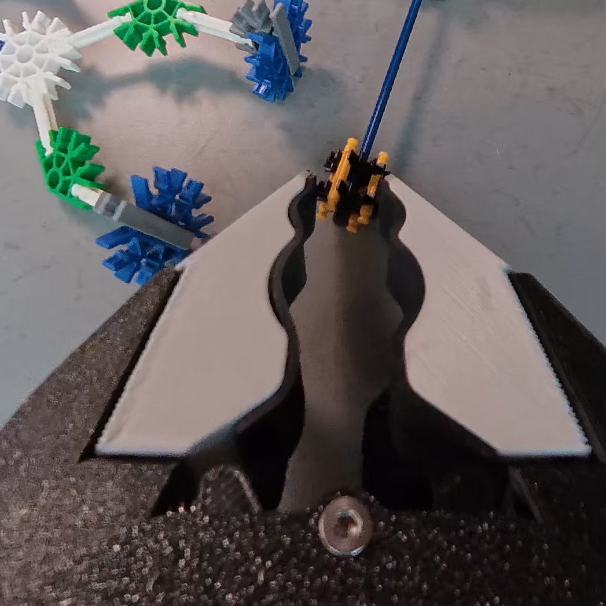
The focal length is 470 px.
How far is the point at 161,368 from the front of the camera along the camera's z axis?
0.266ft

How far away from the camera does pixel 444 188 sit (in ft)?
0.522

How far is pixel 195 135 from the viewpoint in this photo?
0.581 feet

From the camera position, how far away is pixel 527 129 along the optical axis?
158 millimetres

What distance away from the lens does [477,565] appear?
52 millimetres

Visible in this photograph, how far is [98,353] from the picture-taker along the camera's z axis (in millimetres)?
84

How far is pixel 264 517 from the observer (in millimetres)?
59

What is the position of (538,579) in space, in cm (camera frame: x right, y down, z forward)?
(2.5, 2.7, 5.1)

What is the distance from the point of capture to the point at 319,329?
0.156 m

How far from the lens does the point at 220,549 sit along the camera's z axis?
56mm
